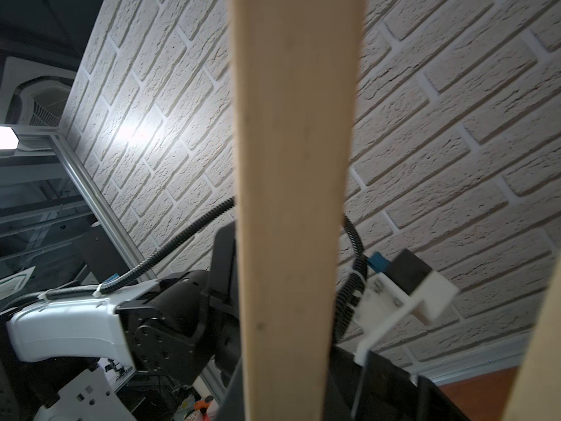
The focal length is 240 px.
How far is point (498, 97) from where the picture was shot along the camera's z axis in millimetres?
345

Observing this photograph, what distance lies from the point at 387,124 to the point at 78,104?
0.816 m

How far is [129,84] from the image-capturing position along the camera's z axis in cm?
57.8

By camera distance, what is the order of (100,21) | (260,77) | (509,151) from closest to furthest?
(260,77)
(509,151)
(100,21)

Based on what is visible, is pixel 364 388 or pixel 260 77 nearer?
pixel 260 77

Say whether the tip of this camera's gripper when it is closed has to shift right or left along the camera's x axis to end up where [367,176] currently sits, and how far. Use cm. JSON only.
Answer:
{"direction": "right", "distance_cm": 15.9}

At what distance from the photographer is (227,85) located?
479 millimetres

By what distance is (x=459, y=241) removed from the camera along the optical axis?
0.406m

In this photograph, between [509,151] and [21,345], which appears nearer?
[21,345]

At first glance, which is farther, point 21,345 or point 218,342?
point 21,345

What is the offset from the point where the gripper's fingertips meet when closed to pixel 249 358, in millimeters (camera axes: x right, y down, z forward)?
(-9, -15, -37)

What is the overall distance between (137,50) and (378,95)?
54.1 centimetres

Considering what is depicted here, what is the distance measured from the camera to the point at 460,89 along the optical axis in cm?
35.8

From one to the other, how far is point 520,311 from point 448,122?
0.318 meters

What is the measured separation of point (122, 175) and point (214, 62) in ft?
1.346

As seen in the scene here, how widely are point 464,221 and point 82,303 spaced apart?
542mm

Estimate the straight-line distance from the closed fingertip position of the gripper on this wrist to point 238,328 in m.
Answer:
0.117

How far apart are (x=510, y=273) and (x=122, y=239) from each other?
922 millimetres

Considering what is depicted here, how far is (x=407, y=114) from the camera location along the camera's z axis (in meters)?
0.390

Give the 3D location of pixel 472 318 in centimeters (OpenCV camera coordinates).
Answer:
(34.6, 18.0, 42.5)

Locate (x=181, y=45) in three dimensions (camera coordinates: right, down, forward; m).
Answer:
(-0.210, -0.325, 0.497)

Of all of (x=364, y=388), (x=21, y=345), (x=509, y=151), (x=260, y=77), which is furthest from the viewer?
(x=509, y=151)

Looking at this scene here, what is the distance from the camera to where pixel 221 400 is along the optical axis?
0.063 meters

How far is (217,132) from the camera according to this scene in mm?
518

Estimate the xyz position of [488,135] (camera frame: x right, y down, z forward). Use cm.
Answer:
(32.2, -10.8, 35.9)

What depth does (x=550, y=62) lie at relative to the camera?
0.320m

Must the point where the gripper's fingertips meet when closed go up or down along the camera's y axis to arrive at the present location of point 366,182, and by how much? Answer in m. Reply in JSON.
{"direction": "up", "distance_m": 0.098}
